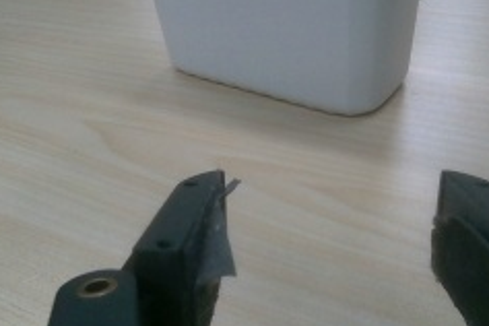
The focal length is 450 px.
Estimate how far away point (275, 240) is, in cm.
17.3
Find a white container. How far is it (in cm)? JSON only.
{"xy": [287, 9], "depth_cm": 21.0}
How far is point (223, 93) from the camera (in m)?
0.263
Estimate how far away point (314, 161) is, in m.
0.208
